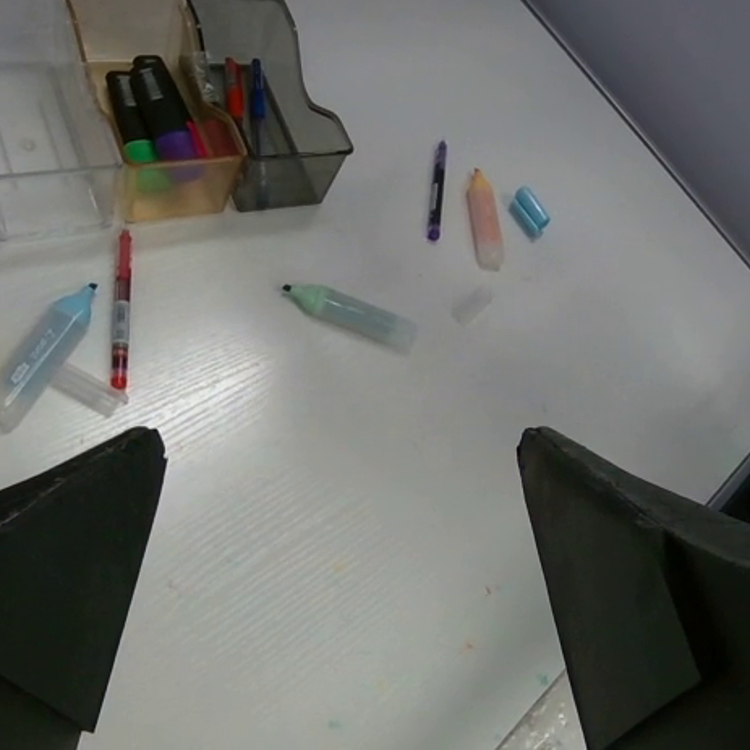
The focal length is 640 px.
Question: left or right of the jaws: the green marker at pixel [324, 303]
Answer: Relative to the end effector, the green marker at pixel [324, 303] falls on the left.

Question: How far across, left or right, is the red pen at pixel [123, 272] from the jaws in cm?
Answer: Seen from the wrist camera, the red pen at pixel [123, 272] is offset from the fingertips by 14.9 centimeters left.

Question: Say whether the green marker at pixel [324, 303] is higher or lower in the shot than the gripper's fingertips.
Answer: The green marker at pixel [324, 303] is higher in the shot.

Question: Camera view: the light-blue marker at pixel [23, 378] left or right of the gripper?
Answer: Relative to my fingers, the light-blue marker at pixel [23, 378] is on my left.

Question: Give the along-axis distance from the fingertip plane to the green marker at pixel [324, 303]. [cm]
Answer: Only counting the approach direction, the green marker at pixel [324, 303] is forward of the fingertip plane by 24.0 centimeters.

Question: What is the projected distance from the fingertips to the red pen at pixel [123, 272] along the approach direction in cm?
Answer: The approach depth from the fingertips to the red pen at pixel [123, 272] is about 22.6 centimeters.

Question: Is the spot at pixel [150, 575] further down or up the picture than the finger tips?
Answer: The spot at pixel [150, 575] is further down in the picture.

